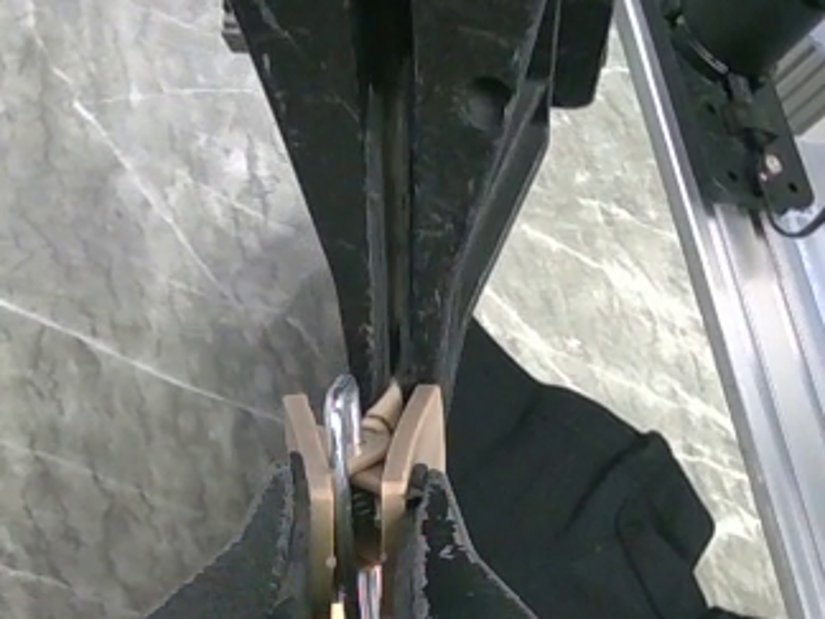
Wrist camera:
forward TCP travel left to the black fabric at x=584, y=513	4 inches.
the black fabric horizontal side vs hand	Right.
